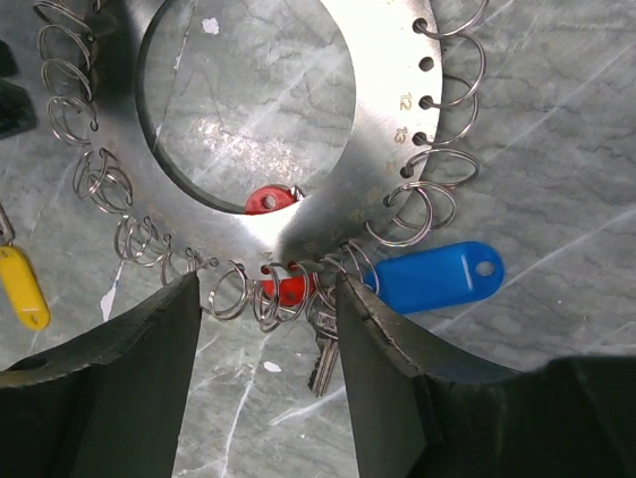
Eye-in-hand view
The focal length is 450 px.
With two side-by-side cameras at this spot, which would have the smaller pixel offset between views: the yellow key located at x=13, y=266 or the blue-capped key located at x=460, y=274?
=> The yellow key.
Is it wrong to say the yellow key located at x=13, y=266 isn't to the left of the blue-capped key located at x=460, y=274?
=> Yes.
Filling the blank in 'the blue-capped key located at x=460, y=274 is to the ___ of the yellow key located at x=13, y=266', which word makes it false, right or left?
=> Left.
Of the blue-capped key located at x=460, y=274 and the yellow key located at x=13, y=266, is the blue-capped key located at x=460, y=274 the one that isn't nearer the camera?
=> No.
